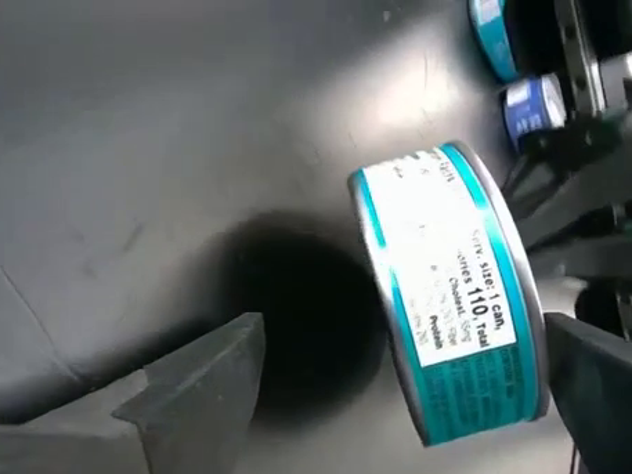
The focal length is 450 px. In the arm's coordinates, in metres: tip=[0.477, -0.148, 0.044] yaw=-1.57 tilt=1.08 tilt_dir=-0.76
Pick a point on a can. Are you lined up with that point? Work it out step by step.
Can: at (443, 241)
Spot straight below the gripper: (403, 331)
Offset right in the image ≈ -0.007 m (measured parallel to the ground, though from here the point appears right of the landing spot)
Offset up in the image ≈ 0.017 m
Image right, in the arm's axes = (cos(yaw), sin(yaw)) = (cos(-1.57), sin(-1.57)) = (0.001, -1.000)
Image up, in the arm's axes = (-sin(yaw), cos(yaw)) = (1.000, 0.001)
Move = offset right × image right + offset up × image up = -0.007 × (0.001, -1.000) + 0.017 × (1.000, 0.001) = (0.017, 0.007) m
Target = tip + move = (0.477, -0.148) + (0.017, 0.007) = (0.494, -0.141) m
Length of the move = √(0.017² + 0.007²) = 0.018 m
Lined up (within 0.02 m)? 0.018 < 0.02, so yes
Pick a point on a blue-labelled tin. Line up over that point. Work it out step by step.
Blue-labelled tin: at (531, 98)
Spot straight below the gripper: (403, 331)
Offset right in the image ≈ 0.207 m
Offset up in the image ≈ 0.207 m
Image right, in the arm's axes = (cos(yaw), sin(yaw)) = (cos(-1.57), sin(-1.57)) = (0.001, -1.000)
Image up, in the arm's axes = (-sin(yaw), cos(yaw)) = (1.000, 0.001)
Move = offset right × image right + offset up × image up = 0.207 × (0.001, -1.000) + 0.207 × (1.000, 0.001) = (0.207, -0.207) m
Target = tip + move = (0.477, -0.148) + (0.207, -0.207) = (0.684, -0.355) m
Length of the move = √(0.207² + (-0.207)²) = 0.293 m
Lined up before the move (within 0.02 m)? 0.293 ≥ 0.02, so no
